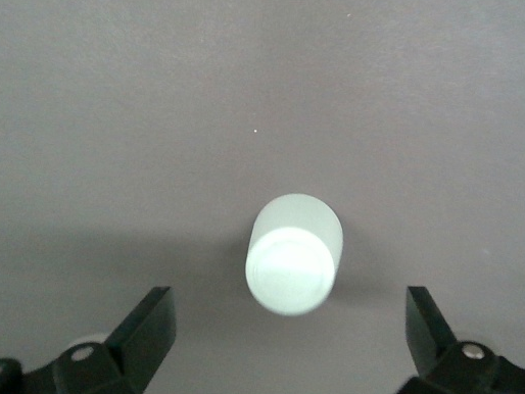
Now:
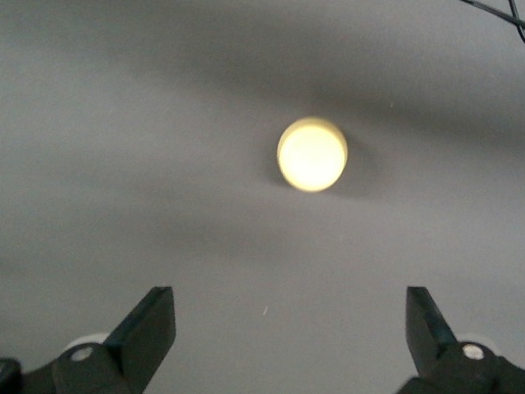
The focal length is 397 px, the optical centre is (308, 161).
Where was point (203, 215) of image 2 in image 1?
[161, 5]
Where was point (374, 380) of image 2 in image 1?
[416, 216]
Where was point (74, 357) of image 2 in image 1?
on the gripper
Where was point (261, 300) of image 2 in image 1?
[249, 116]
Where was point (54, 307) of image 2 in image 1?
out of view
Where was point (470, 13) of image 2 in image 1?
out of view
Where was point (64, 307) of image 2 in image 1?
out of view
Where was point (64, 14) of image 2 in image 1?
out of view
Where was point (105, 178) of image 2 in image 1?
out of view
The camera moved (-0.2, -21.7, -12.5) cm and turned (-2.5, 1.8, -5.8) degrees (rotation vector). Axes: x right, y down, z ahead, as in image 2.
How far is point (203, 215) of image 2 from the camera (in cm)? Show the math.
In image 1: (161, 5)
Lens distortion: small
Without the rotation = (161, 5) rotated by (2.5, -1.8, 5.8) degrees = (162, -33)
Shift in y = -33 - 215 = -248 px
Pixels from centre = -33 - 161 = -194 px
Depth = (focal length * move down - pixels from centre * move ahead) / shift = (397 * (-21.7) - (-194) * (-12.5)) / (-248) = (-8614.9 - 2425) / (-248) = -11039.9 / (-248) = 44.5 cm
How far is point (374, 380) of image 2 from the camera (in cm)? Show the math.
In image 1: (416, 216)
Lens distortion: small
Without the rotation = (416, 216) rotated by (2.5, -1.8, 5.8) degrees = (397, 208)
Shift in y = 208 - 380 = -172 px
Pixels from centre = 208 - 161 = 47 px
Depth = (focal length * move down - pixels from centre * move ahead) / shift = (397 * (-21.7) - 47 * (-12.5)) / (-172) = (-8614.9 - (-587.5)) / (-172) = -8027.4 / (-172) = 46.7 cm
